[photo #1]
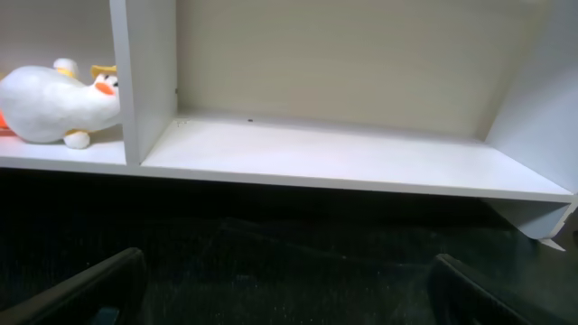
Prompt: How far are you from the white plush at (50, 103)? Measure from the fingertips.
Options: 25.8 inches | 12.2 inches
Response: 12.2 inches

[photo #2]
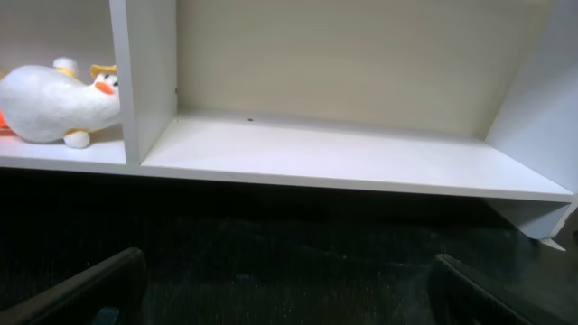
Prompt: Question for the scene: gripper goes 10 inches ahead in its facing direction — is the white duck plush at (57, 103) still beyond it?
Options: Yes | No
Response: No

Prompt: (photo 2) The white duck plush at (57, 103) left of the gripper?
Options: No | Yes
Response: Yes

